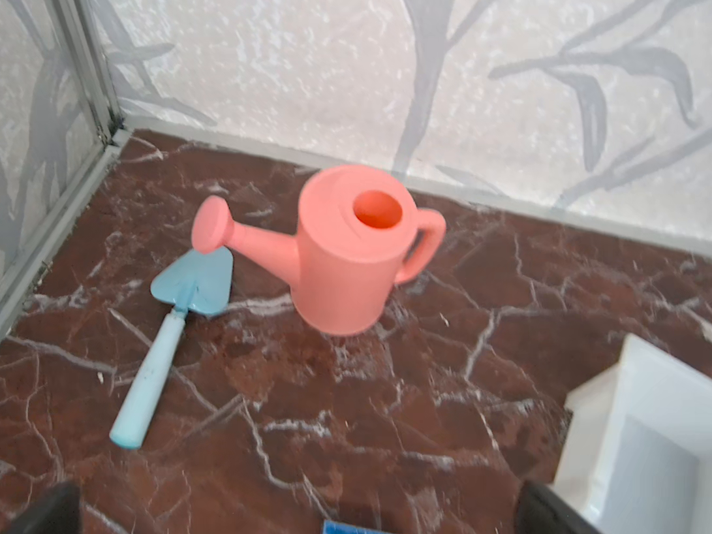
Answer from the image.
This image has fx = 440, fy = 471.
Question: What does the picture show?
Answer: A coral-pink toy watering can and a light blue toy trowel sit on a dark reddish-brown marbled surface, with a white container at the right.

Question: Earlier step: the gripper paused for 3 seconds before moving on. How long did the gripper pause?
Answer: It paused for 3 seconds.

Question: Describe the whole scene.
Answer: A pink toy watering can stands on a brown marble-patterned surface, with a light blue toy trowel to its left. A white open container is partly visible at the lower right, and a bit of something blue shows at the bottom edge. Behind them is a pale panel with a grey branch-and-leaf pattern, and dark blurry shapes appear at the bottom corners.

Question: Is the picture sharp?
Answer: It's a little soft overall, but the main objects are clear, while the dark shapes at the bottom edge are blurry.

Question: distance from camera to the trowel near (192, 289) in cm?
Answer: 40.4 cm

